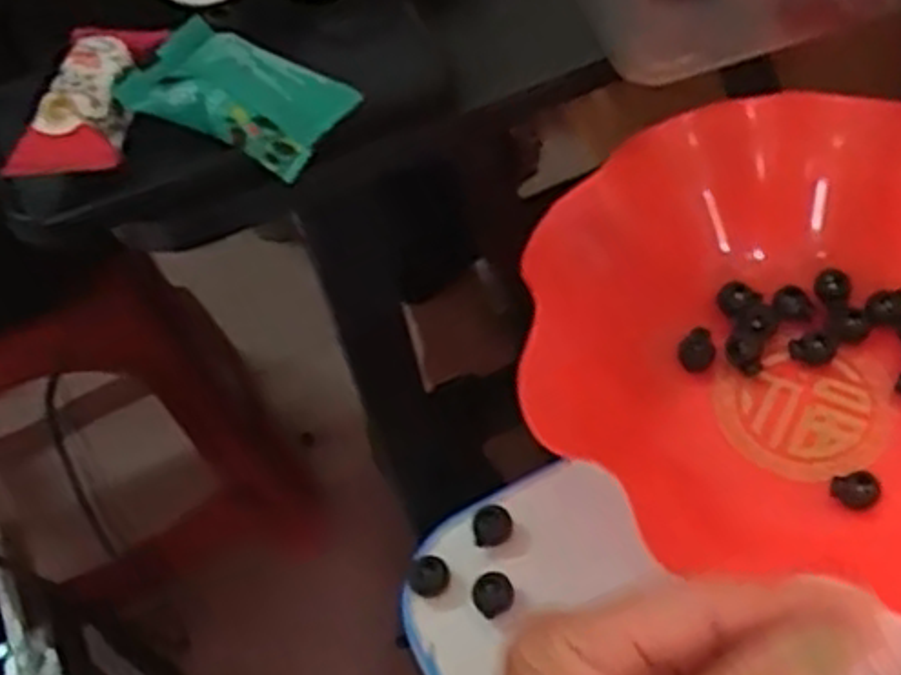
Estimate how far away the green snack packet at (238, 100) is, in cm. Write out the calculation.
Edges: (128, 72), (313, 155)
Real span ≈ 7.2 cm
Apparent span = √((313 - 128)² + (155 - 72)²) = 203 px
Focal length ≈ 1110 px
Depth = focal length · real span / apparent span = 1110 · 7.2 / 203 = 39.4 cm
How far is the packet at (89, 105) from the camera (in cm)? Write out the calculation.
Edges: (2, 175), (166, 33)
Real span ≈ 7.6 cm
Apparent span = √((166 - 2)² + (175 - 33)²) = 217 px
Depth = focal length · real span / apparent span = 1110 · 7.6 / 217 = 38.9 cm
